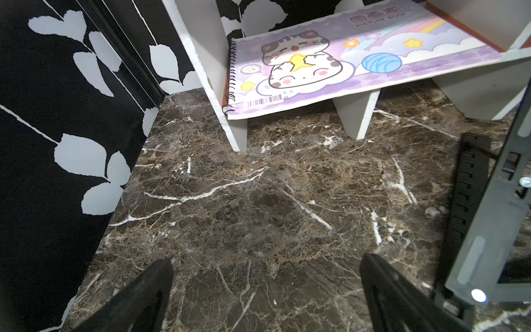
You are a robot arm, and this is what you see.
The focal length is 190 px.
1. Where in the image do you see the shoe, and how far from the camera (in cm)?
The camera can't see the shoe from here.
2. Does the cartoon-cat notebook at (344,65) lie on the left-hand or right-hand side of the gripper? Reply in plain English.
I'm going with right.
